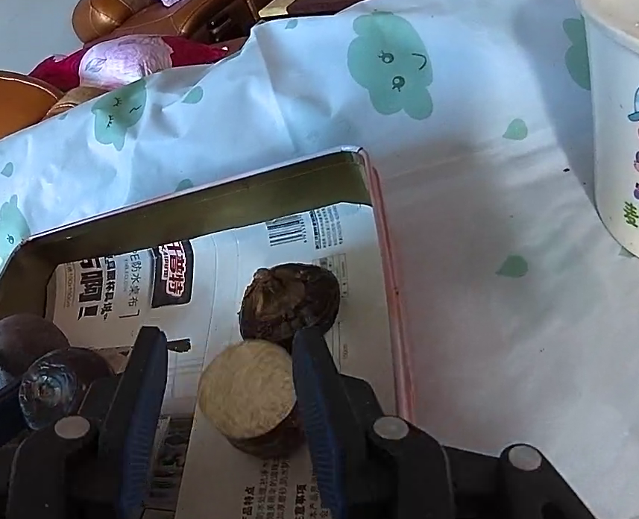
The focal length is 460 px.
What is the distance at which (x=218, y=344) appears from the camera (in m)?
0.196

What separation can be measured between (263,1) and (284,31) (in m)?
2.166

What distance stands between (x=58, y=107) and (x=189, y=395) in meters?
1.136

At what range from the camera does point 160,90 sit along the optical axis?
265mm

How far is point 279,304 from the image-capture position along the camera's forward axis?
0.172m

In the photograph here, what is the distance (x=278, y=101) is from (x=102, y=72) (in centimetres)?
120.5

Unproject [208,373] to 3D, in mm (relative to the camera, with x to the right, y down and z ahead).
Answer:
(-37, 39, 150)

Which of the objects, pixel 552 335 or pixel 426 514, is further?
pixel 552 335

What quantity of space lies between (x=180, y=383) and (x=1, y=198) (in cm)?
22.7

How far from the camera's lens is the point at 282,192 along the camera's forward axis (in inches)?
8.11

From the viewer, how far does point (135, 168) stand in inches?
10.19

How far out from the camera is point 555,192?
0.196 metres

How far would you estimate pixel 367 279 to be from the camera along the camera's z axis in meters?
0.195

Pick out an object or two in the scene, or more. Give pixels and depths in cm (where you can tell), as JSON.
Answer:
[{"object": "tin", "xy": [385, 246]}, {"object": "brown knobbly fruit", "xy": [287, 300], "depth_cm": 17.2}]

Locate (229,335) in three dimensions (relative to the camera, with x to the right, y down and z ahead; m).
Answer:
(-0.039, 0.034, 0.197)

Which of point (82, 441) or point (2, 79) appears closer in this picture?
point (82, 441)

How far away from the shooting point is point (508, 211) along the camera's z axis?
0.198m

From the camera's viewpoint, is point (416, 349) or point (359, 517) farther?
point (416, 349)
